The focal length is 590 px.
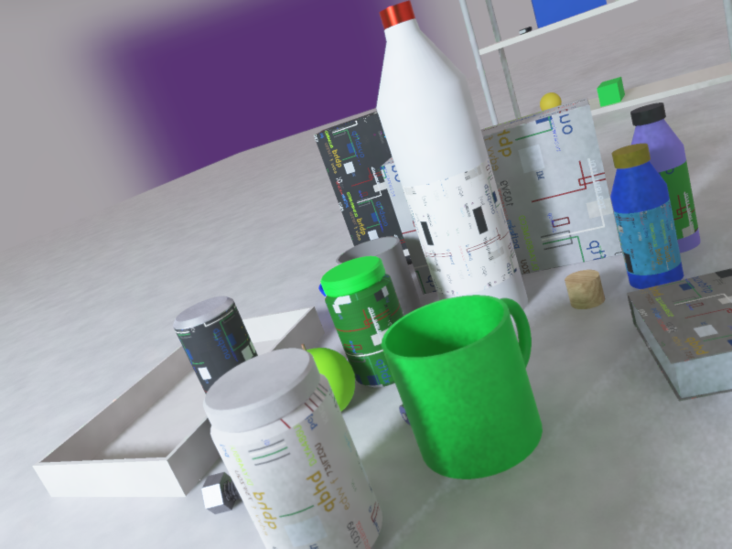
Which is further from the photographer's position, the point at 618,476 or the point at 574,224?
the point at 574,224

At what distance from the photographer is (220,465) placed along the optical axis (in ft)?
1.69

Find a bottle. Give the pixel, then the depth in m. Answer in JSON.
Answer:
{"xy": [444, 166], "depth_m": 0.538}

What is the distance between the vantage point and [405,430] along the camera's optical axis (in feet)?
1.54

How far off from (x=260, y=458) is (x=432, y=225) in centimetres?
31.0

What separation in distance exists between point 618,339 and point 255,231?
1188 millimetres

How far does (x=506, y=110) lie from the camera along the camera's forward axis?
2.13m

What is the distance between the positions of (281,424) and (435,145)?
309 millimetres

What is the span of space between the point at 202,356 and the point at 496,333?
0.789ft

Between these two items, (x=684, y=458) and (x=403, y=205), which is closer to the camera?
(x=684, y=458)

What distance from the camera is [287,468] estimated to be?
32.3cm

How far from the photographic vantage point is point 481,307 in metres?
0.43

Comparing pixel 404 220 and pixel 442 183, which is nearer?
pixel 442 183

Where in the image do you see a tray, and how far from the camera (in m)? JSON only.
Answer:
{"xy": [159, 425], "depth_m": 0.628}

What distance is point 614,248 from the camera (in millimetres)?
640

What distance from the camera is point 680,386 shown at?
391 millimetres

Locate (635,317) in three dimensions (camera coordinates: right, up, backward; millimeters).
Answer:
(226, -36, -497)

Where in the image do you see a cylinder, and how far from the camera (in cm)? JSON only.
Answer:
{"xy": [585, 289], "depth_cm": 54.7}

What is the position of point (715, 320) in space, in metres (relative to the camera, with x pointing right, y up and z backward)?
(0.243, -0.032, -0.412)

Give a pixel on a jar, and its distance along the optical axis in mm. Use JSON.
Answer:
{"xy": [292, 454], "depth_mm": 322}

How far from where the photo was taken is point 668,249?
1.744 feet
